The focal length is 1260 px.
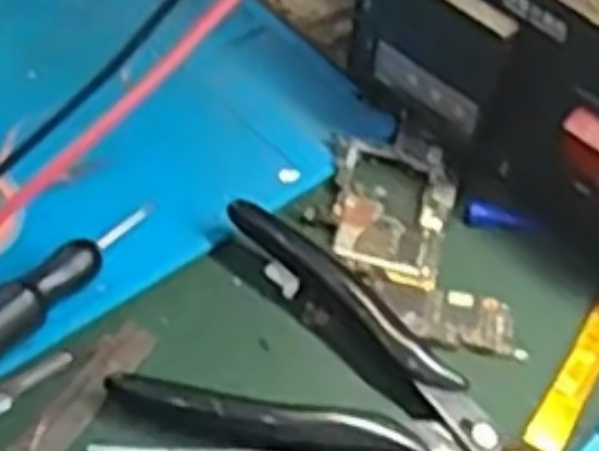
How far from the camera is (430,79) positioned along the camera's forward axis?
15.88 inches

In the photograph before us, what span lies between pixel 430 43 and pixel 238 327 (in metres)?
0.11

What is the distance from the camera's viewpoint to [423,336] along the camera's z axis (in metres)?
0.38

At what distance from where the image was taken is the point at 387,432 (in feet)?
1.17

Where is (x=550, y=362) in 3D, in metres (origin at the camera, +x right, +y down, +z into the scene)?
(0.076, 0.041, 0.380)

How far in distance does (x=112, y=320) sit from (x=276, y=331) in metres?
0.05

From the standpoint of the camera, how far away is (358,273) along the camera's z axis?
0.40 metres

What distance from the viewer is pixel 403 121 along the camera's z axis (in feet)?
1.44

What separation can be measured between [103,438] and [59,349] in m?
0.04

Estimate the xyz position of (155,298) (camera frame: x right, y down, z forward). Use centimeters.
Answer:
(-4.4, 2.2, 38.7)

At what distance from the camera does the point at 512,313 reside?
1.281 ft

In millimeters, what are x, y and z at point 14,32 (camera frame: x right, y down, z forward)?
(-101, -68, 448)

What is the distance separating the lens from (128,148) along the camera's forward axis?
415 mm

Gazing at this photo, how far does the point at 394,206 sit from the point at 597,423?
0.321 ft

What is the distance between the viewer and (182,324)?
1.250 ft

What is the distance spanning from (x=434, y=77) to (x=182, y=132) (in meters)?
0.09

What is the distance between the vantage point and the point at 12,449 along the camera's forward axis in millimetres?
349

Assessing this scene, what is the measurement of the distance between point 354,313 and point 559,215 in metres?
0.07
